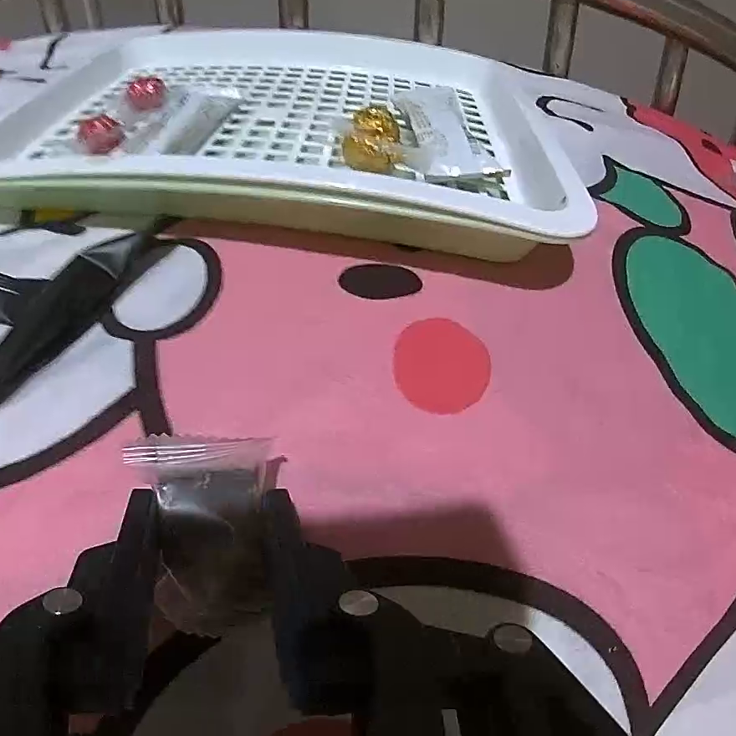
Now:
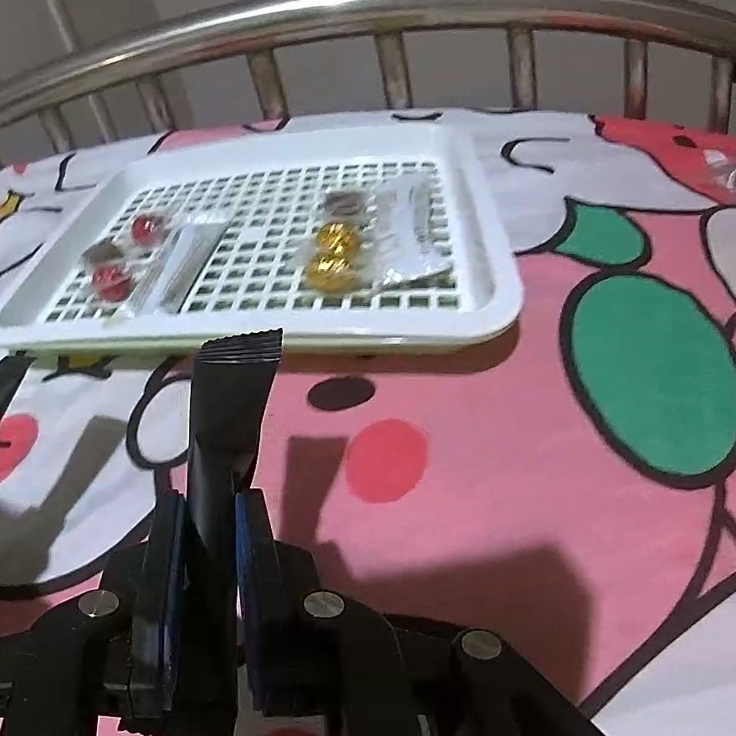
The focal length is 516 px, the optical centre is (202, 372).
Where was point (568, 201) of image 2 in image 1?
[607, 159]
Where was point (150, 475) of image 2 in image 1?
[127, 345]
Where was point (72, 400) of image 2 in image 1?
[34, 254]
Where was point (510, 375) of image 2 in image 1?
[568, 298]
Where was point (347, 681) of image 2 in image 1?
on the gripper
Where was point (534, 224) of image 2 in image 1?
[575, 169]
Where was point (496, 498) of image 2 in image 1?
[568, 428]
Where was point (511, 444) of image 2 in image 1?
[577, 370]
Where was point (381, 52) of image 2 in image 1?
out of view
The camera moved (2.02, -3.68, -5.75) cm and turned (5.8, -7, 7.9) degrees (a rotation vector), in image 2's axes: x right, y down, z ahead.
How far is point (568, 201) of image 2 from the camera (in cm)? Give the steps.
In image 1: (607, 159)
Lens distortion: too large to triangulate
Depth ≈ 28.5 cm
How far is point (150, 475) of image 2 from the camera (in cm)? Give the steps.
In image 1: (127, 345)
Lens distortion: small
Corrected for the turn = (127, 345) rotated by (-5.8, 7, -7.9) degrees = (191, 403)
Parallax in y = 403 - 475 = -72 px
Pixels from centre = 403 - 372 = 31 px
Depth = (focal length * move down - pixels from centre * move ahead) / parallax = (516 * (-3.68) - 31 * (-5.75)) / (-72) = (-1898.88 - (-178.25)) / (-72) = -1720.63 / (-72) = 23.9 cm
